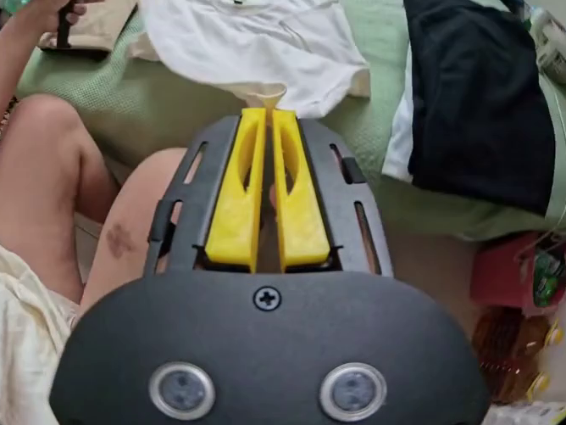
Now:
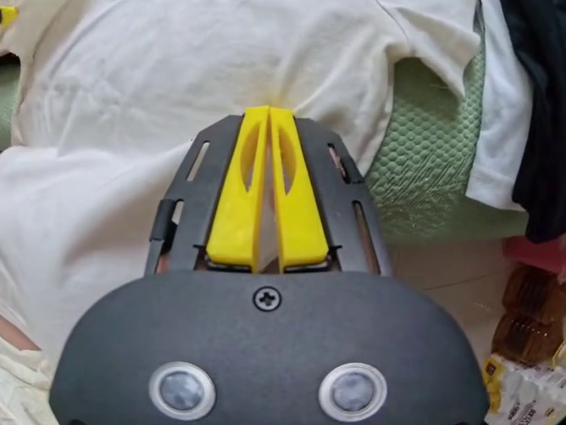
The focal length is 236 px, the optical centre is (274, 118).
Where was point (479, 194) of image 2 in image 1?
[389, 171]
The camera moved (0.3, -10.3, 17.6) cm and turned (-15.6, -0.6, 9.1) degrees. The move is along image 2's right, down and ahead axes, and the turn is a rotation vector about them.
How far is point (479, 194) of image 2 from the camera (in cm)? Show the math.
Same point in image 1: (389, 171)
Lens distortion: too large to triangulate
Estimated depth ≈ 14.8 cm
